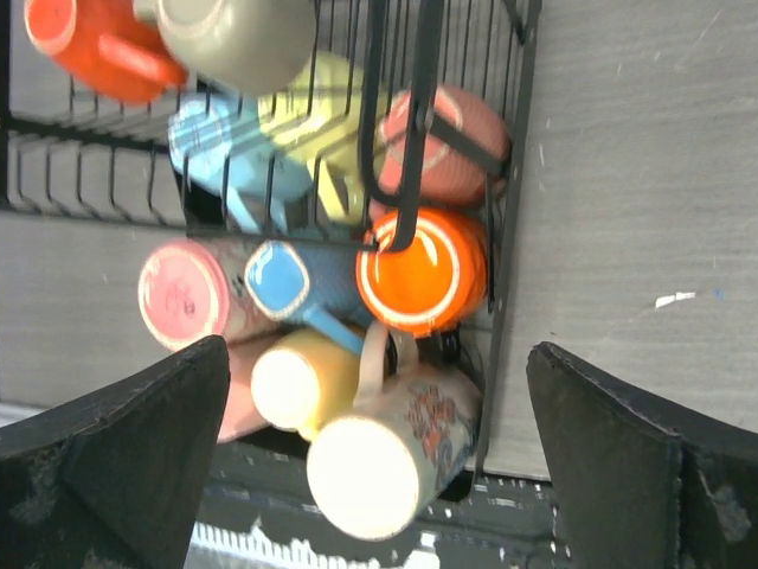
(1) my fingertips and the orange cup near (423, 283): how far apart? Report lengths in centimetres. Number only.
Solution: 19.3
